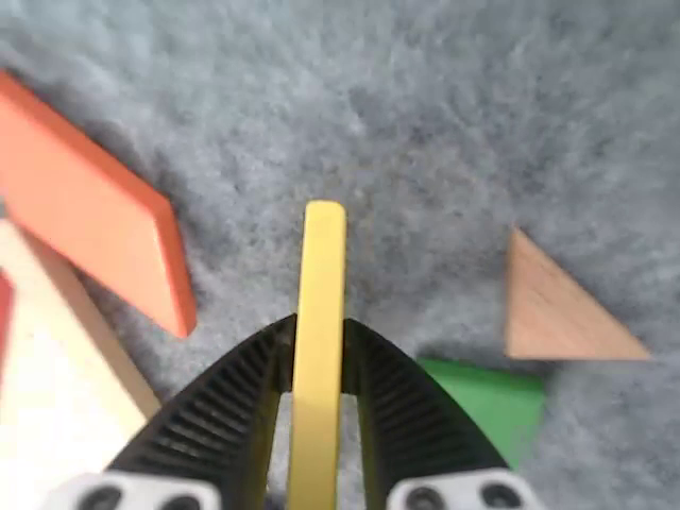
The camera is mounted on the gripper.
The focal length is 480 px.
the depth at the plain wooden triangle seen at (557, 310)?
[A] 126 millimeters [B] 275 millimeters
A
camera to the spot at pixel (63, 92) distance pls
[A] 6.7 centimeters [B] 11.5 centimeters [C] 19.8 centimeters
B
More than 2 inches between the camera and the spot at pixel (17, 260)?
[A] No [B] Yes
B
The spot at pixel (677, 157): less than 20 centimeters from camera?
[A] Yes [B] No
A
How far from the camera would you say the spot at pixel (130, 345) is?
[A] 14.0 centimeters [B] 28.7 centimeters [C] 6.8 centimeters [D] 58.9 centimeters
A
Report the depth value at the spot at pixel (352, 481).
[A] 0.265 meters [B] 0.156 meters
B
